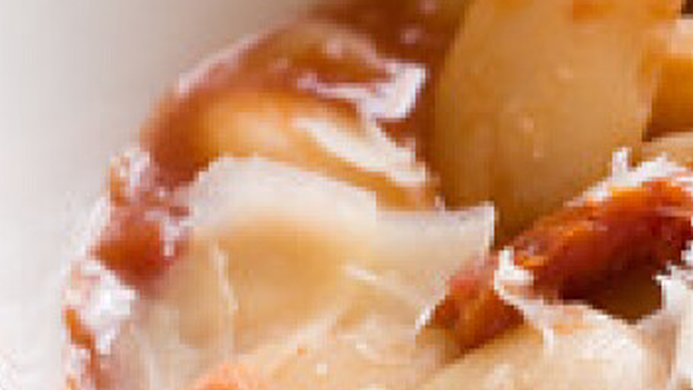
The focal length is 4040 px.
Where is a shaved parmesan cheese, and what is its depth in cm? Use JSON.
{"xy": [288, 268], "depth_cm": 30.2}
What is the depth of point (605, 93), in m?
0.306
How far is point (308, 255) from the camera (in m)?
0.302
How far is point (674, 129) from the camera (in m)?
0.310
